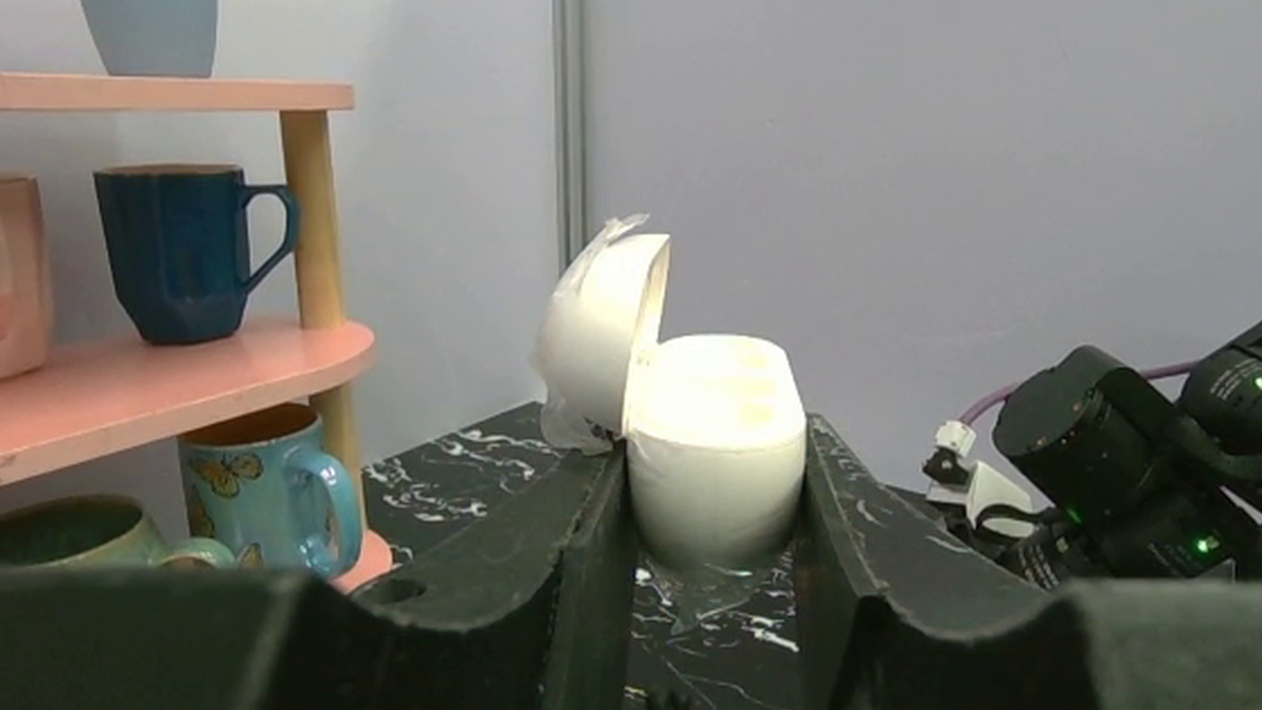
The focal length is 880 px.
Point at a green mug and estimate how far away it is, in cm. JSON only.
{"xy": [102, 528], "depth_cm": 51.2}
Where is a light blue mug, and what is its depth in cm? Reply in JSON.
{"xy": [278, 499], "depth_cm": 54.9}
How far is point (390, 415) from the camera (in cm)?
88.7
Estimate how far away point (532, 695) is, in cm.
5.9
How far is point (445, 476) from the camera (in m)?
0.842
